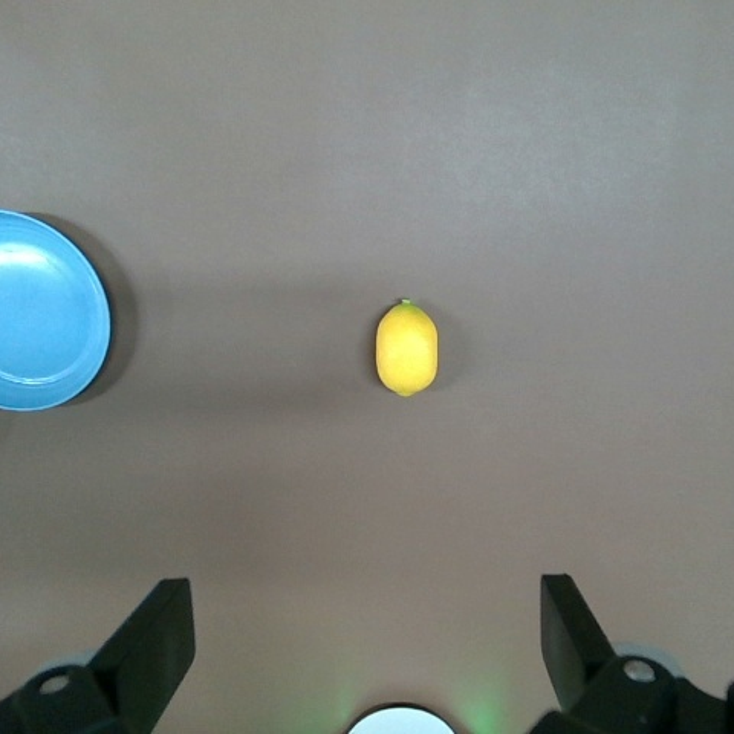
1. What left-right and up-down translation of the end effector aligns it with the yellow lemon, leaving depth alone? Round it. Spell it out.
Right one centimetre; up five centimetres.
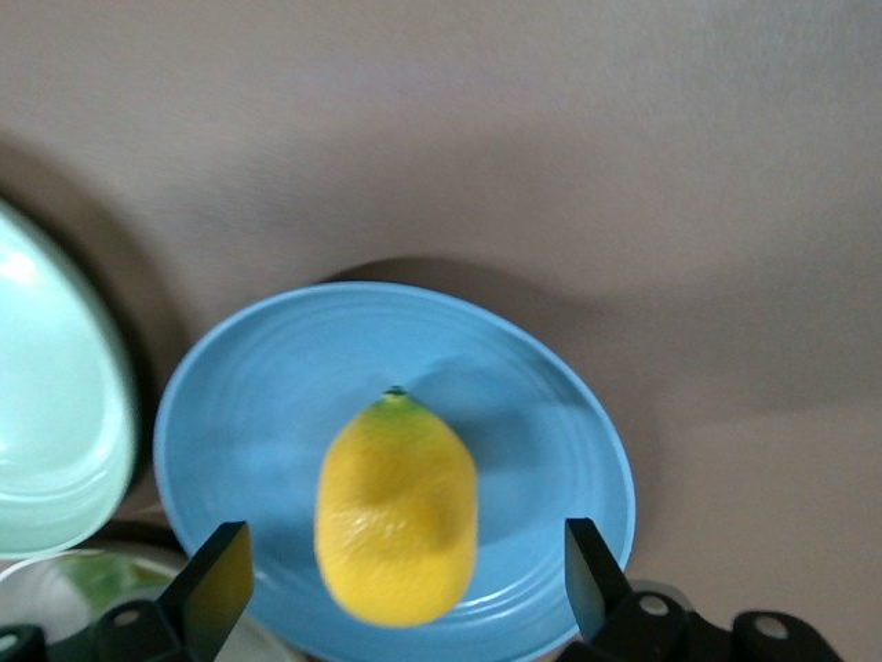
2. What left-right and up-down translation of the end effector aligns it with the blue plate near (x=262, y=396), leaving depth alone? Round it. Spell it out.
Left seven centimetres; up three centimetres.
